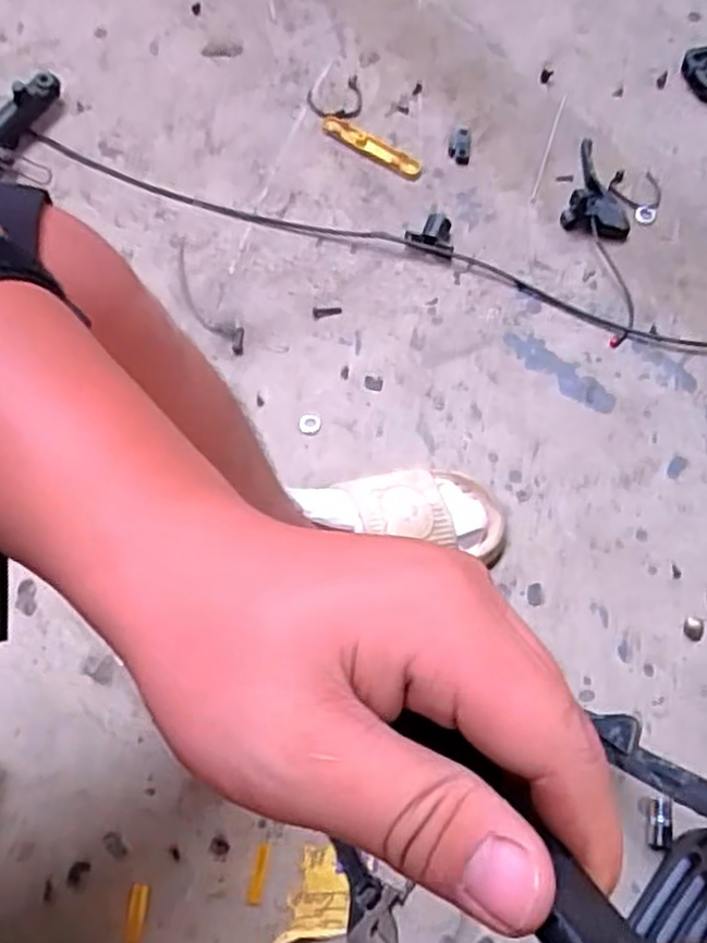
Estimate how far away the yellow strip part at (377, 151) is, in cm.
97.9
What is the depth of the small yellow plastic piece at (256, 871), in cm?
68.0
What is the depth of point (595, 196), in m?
0.942
